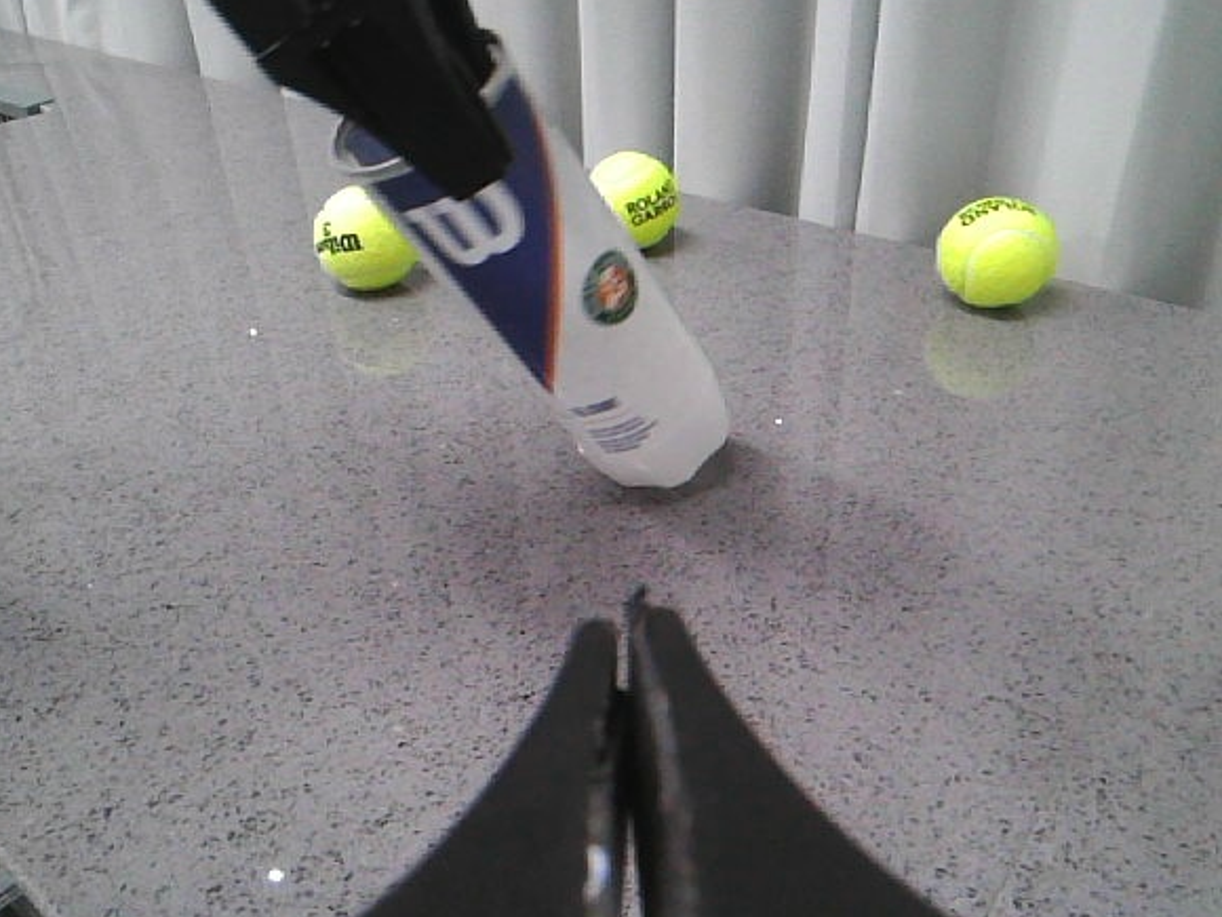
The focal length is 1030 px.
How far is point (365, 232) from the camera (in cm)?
65.5
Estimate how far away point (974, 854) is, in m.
0.323
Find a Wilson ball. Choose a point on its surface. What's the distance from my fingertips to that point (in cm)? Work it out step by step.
Where the fingertips would meet: pixel (637, 692), depth ≈ 11.7 cm
Wilson ball: pixel (999, 243), depth ≈ 60.9 cm
Ahead = object depth − fingertip depth = 60.9 − 11.7 = 49.2 cm
Right of the fingertips ≈ 22.4 cm
Down from the fingertips ≈ -12.8 cm
Straight-line distance = √(ahead² + right² + down²) = √(49.2² + 22.4² + (-12.8)²) = 55.6 cm
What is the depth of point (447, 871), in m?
0.068
